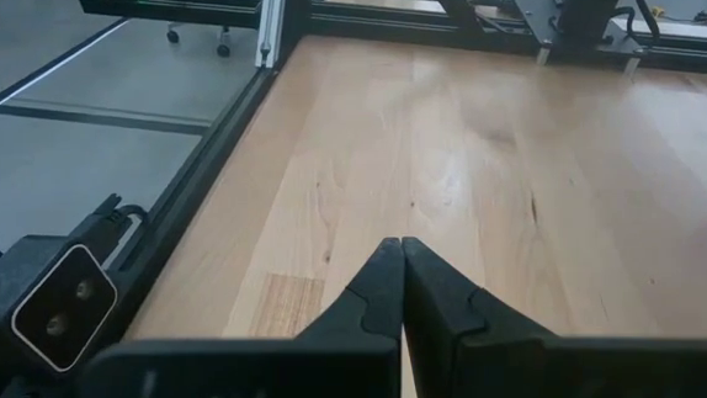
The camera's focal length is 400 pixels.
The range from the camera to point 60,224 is 126.0 cm.
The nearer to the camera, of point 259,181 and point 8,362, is point 8,362.
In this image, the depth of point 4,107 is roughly 174.9 cm.
